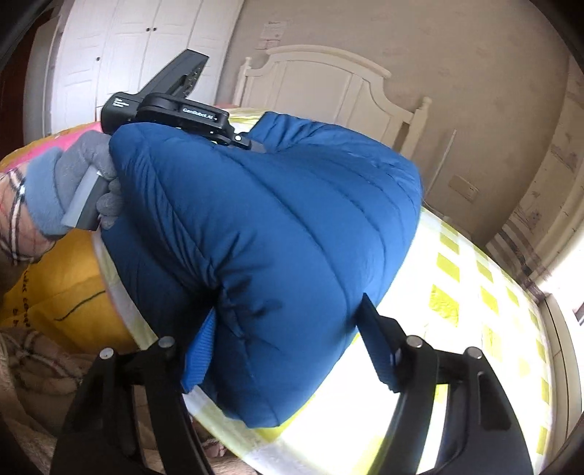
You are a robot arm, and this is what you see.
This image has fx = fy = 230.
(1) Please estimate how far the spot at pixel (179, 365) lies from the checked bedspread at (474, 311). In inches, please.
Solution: 14.9 inches
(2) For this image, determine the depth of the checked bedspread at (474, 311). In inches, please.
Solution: 10.0 inches
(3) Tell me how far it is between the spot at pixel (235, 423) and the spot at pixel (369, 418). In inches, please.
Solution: 3.8 inches
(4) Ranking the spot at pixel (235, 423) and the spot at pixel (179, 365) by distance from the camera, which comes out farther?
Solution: the spot at pixel (235, 423)
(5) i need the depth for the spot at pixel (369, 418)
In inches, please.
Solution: 4.9 inches
